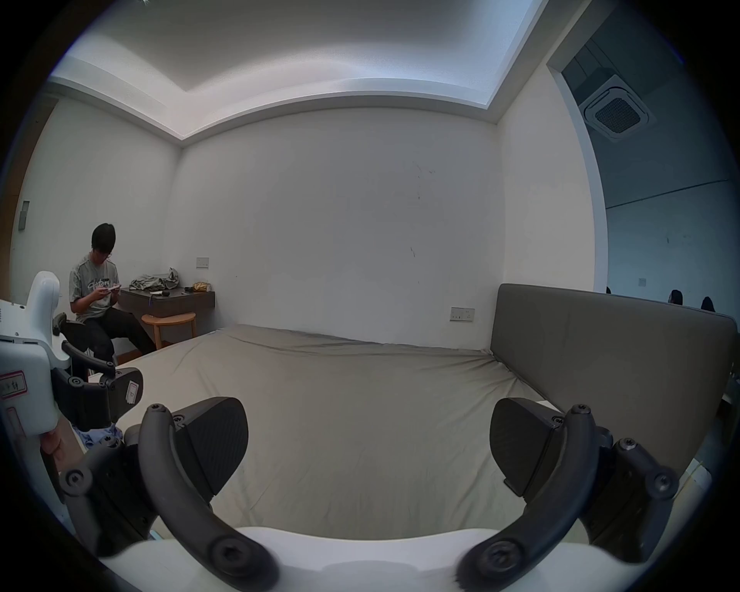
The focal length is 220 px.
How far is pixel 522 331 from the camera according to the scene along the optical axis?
1.013m

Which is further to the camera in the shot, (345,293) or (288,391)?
(345,293)

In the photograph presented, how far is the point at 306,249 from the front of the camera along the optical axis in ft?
4.887

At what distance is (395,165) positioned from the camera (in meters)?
1.378

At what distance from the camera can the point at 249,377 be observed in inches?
32.40

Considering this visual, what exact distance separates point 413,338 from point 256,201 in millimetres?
1607

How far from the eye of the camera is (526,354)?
94.2cm

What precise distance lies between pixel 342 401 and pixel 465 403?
488 millimetres

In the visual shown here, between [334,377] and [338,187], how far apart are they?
124.7 centimetres

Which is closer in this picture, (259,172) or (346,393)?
(346,393)

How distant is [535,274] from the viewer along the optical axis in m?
0.999

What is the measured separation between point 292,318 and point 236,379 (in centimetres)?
78.5

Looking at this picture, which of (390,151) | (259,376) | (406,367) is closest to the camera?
(259,376)

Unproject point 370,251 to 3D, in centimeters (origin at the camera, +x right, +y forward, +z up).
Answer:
(0.0, 145.3, 30.3)

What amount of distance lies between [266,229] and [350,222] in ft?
2.167

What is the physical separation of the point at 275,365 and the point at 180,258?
66.90 inches

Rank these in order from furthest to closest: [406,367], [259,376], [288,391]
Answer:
[406,367]
[259,376]
[288,391]

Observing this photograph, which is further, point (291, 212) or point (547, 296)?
point (291, 212)

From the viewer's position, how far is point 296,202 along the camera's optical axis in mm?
1466

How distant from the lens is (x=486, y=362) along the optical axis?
1.198 metres

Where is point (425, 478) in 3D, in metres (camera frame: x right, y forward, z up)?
(0.139, 0.413, -0.457)

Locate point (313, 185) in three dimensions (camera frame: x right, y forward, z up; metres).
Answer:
(-0.413, 1.443, 0.811)

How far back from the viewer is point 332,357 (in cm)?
118.0
